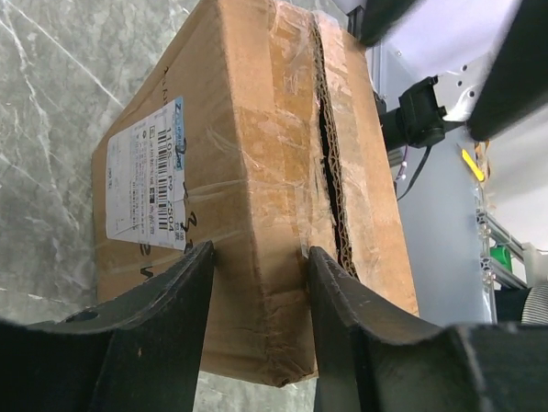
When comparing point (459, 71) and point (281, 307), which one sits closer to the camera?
point (281, 307)

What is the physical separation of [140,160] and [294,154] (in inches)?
4.26

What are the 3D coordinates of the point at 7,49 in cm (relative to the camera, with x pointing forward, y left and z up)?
(28.6, 21.2, 12.5)

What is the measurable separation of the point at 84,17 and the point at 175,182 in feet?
0.85

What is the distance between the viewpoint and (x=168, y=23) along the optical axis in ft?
1.30

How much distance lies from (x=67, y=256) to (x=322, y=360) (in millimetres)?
248

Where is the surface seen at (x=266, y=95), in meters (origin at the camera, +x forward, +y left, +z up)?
(0.155, 0.003, 0.047)

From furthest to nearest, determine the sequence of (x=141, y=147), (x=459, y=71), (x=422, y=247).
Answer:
(x=422, y=247) → (x=459, y=71) → (x=141, y=147)

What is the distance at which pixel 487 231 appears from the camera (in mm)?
902

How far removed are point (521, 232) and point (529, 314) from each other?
0.892ft

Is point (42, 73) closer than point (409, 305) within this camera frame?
No

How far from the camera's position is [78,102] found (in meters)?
0.31

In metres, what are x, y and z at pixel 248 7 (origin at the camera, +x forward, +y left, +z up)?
(0.163, 0.012, 0.089)

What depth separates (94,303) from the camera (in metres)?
0.29

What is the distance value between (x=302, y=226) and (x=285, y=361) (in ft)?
0.17

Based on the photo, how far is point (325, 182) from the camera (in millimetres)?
163

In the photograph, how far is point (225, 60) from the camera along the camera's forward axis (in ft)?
0.49

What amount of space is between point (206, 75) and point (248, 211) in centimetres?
6.7

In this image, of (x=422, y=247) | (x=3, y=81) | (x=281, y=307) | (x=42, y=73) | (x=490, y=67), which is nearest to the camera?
(x=281, y=307)

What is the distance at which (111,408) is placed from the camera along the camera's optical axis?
0.210ft

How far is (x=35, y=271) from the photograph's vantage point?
0.26 meters

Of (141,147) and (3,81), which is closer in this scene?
(141,147)

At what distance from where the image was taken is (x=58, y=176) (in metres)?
0.29
